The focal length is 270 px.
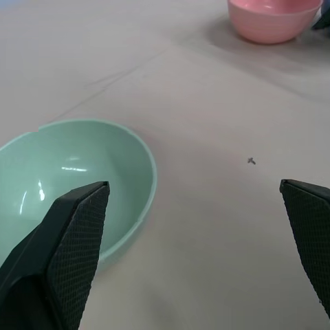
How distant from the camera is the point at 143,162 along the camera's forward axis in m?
0.214

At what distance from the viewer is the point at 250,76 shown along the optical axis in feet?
1.161

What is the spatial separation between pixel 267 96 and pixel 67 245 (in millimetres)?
314

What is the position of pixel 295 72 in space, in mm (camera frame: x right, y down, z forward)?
(172, -123, 352)

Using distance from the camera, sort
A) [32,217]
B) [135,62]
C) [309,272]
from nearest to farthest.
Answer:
[309,272], [32,217], [135,62]

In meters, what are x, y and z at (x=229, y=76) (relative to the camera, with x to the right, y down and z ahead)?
(0.085, -0.118, 0.358)

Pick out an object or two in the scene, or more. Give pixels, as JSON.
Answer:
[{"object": "pink bowl", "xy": [272, 17]}]

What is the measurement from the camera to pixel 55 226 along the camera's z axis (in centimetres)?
6.7

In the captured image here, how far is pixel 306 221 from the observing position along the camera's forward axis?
0.277 ft

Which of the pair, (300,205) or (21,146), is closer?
(300,205)

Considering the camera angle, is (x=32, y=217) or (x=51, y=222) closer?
(x=51, y=222)

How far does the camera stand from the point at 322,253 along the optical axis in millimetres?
75

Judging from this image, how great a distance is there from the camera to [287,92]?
325 mm

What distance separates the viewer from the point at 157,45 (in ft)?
1.407

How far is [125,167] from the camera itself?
23.1 cm

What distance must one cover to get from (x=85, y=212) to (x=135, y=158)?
14.6cm

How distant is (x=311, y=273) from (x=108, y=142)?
7.57 inches

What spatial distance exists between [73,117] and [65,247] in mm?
285
